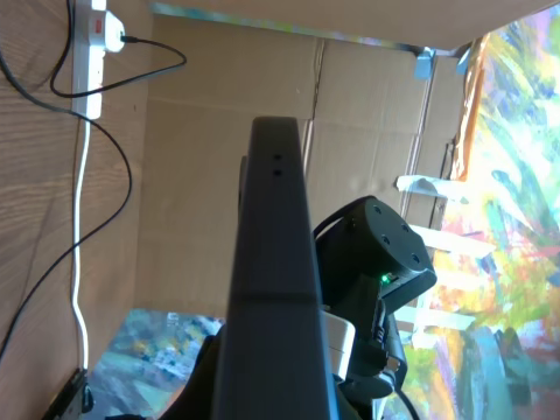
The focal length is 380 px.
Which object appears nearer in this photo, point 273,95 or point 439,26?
point 439,26

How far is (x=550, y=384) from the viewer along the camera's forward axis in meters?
1.281

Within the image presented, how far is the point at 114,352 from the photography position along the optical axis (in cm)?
108.6

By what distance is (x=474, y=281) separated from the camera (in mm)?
1181

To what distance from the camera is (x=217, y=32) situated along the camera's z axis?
961 mm

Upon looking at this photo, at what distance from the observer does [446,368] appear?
1.234 meters

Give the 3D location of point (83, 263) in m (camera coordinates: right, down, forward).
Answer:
(-0.343, 0.093, 0.635)

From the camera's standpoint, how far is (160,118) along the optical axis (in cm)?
98.7

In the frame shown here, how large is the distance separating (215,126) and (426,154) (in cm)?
58.5

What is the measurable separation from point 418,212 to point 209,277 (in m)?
0.624

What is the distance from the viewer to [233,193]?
3.409 ft

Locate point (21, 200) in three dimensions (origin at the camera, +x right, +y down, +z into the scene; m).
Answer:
(-0.307, -0.012, 0.426)

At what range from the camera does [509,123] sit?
1085 millimetres

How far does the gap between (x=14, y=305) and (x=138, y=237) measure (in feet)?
1.964

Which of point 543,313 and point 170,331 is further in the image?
point 543,313

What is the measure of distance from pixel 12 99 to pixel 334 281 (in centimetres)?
39.3

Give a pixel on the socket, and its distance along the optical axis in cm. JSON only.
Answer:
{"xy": [93, 58], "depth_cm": 54.6}

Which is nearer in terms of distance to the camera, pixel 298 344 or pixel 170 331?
pixel 298 344
